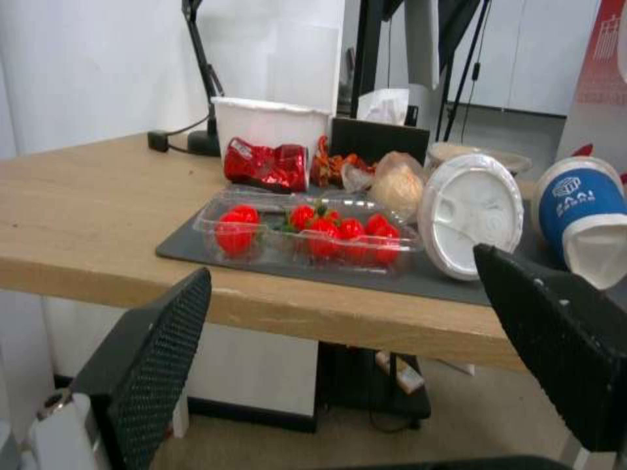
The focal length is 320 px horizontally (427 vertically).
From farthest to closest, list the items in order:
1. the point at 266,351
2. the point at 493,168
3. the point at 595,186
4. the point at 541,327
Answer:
the point at 266,351
the point at 595,186
the point at 493,168
the point at 541,327

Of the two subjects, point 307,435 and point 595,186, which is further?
point 307,435

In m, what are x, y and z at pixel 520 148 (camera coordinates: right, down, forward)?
(1.788, -0.617, 2.750)

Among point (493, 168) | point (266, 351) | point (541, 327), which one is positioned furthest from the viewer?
point (266, 351)

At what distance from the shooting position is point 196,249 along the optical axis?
0.281m

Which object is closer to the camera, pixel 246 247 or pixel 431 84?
pixel 246 247

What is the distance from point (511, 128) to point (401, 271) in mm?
3037

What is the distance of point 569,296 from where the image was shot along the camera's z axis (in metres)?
0.079

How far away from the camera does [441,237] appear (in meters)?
0.273

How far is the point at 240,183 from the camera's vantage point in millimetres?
462

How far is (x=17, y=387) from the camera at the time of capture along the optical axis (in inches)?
36.32

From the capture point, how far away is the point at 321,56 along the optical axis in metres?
0.730

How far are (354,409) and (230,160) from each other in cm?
94.2

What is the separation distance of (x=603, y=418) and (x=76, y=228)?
366 millimetres

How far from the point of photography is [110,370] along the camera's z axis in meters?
0.069

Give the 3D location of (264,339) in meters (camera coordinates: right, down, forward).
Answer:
(-0.157, 0.228, 0.997)

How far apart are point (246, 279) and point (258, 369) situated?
83.0 centimetres

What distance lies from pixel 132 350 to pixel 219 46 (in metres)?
0.834

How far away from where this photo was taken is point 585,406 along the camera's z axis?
2.72 inches

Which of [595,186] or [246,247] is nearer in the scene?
[246,247]

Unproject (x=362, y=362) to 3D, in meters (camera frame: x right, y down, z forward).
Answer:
(0.188, 0.356, 1.255)

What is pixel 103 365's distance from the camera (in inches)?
2.80

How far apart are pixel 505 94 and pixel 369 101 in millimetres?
2165
